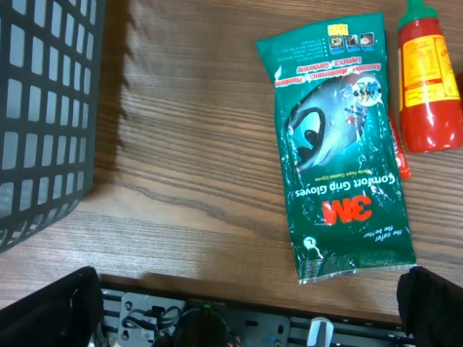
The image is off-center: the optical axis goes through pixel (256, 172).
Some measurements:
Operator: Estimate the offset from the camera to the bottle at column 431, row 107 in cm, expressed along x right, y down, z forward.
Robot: (17.9, -6.6, 32.1)
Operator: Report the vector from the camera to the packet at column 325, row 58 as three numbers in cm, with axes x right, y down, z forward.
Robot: (7.5, -12.1, 33.9)
